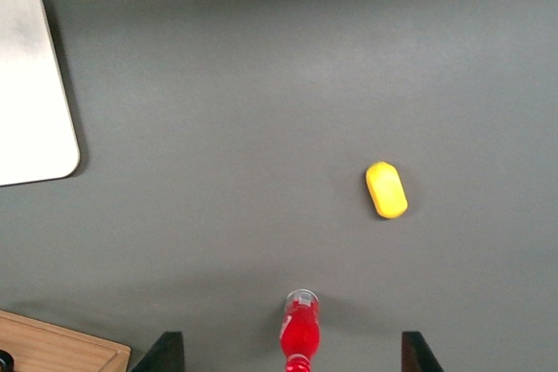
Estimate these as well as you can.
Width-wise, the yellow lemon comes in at 0.049 metres.
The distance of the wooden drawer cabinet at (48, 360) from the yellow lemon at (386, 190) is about 0.543 metres.
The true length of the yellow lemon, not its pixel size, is 0.081 metres.
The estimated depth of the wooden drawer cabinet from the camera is 0.531 metres.
